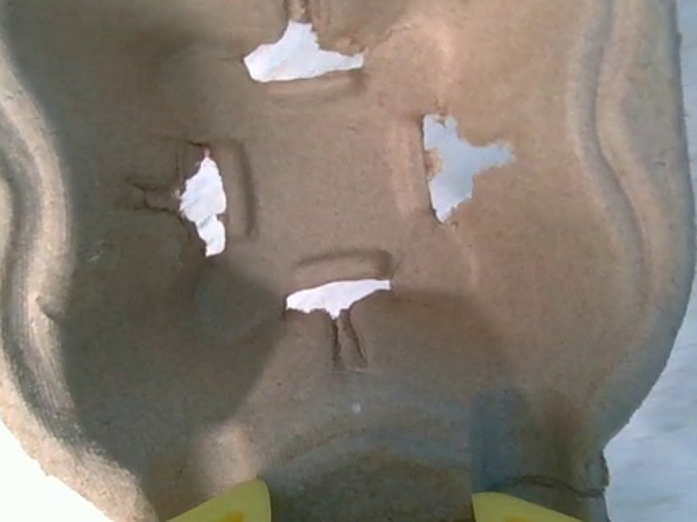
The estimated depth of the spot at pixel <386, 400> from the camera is 0.093 meters.
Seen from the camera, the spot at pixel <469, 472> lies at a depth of 0.088 meters.
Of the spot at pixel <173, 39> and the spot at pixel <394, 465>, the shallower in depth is the spot at pixel <394, 465>.
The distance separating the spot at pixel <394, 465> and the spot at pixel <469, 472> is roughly 0.011 meters.
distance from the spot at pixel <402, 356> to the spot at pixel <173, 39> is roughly 0.065 meters
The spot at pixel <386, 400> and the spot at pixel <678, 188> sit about 0.052 meters from each other.
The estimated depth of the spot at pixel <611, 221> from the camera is 0.090 meters.
